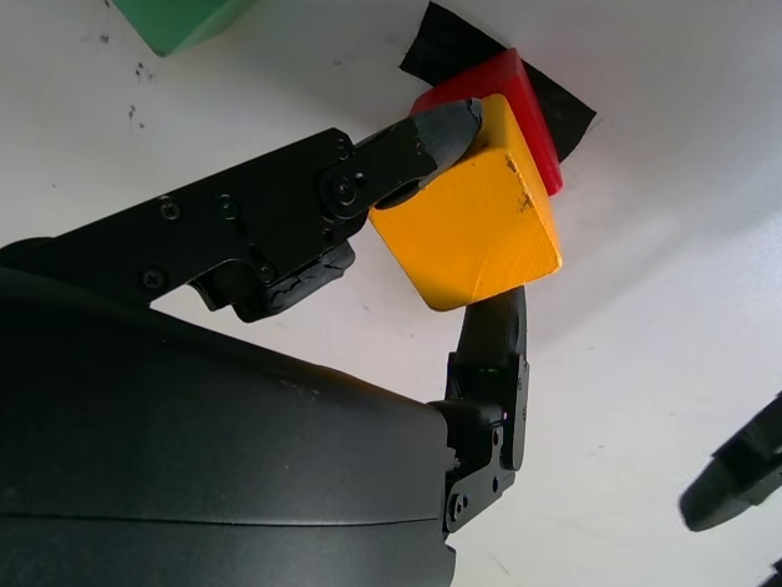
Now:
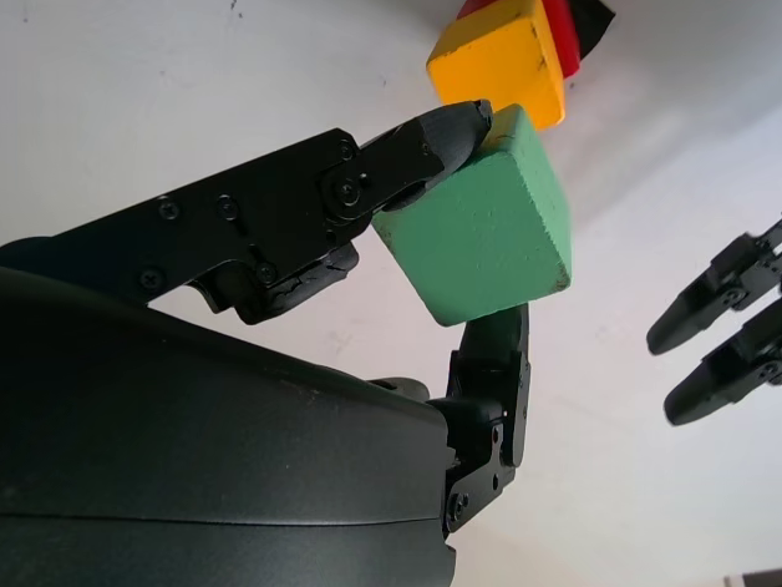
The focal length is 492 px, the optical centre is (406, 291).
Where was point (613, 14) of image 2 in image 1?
[593, 113]
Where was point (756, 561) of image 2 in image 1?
out of view
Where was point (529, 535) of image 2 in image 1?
out of view
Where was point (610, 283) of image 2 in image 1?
[606, 397]
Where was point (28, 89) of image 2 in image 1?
out of view
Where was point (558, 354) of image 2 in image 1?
[550, 471]
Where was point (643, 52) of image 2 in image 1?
[629, 151]
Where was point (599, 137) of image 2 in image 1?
[584, 244]
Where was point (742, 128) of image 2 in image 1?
[748, 230]
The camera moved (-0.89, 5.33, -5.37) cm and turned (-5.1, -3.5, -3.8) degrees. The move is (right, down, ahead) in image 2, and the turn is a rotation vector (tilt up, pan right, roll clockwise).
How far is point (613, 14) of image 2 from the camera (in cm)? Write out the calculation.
Match in image 1: (593, 113)
Lens distortion: small
Without the rotation = (593, 113) rotated by (5.1, 3.5, 3.8) degrees = (650, 71)
Shift in y = 71 - 14 = 57 px
Pixels from centre = 71 - 291 = -220 px
Depth = (focal length · move down - pixels from centre · move ahead) / shift = (492 · 5.33 - (-220) · (-5.37)) / 57 = (2622.36 - 1181.4) / 57 = 1440.96 / 57 = 25.3 cm
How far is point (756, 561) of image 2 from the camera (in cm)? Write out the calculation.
Match in image 1: out of view, so can't triangulate
Depth by eye ≈ 53.5 cm
